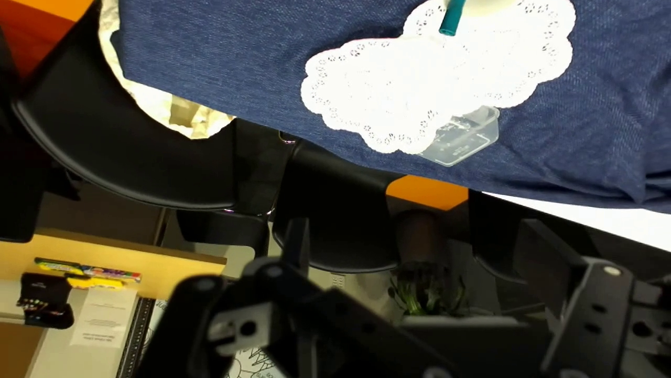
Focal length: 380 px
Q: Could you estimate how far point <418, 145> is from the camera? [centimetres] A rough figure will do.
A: I'd say 63 centimetres.
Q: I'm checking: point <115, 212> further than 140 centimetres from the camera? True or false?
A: true
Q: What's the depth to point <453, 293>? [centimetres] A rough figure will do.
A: The depth is 245 centimetres.
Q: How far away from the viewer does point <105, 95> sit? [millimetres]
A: Its depth is about 787 millimetres.
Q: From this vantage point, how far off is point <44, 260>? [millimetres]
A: It's about 1610 millimetres away.
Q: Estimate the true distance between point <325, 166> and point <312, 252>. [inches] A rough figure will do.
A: I'd say 12 inches.
